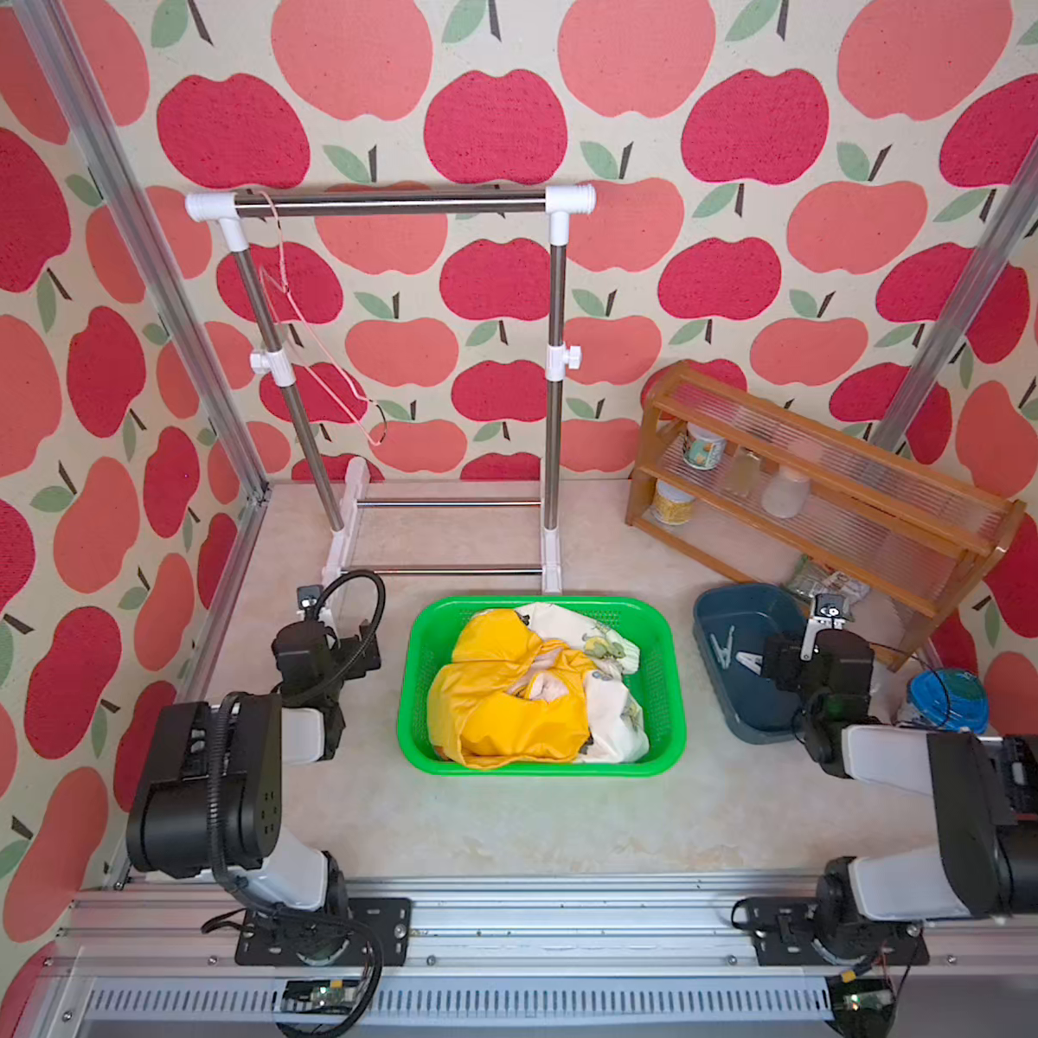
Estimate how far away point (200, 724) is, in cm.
52.9
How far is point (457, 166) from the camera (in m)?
0.855
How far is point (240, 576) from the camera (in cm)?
110.9
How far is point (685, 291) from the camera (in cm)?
99.5
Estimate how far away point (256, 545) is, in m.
1.136
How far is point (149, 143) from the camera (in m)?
0.817
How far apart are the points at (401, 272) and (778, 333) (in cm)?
60.7
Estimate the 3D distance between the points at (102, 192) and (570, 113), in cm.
61.5
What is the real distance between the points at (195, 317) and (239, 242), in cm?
34.7
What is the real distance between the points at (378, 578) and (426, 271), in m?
0.488
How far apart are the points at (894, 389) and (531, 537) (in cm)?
68.5
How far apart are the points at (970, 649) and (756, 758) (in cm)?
38.5
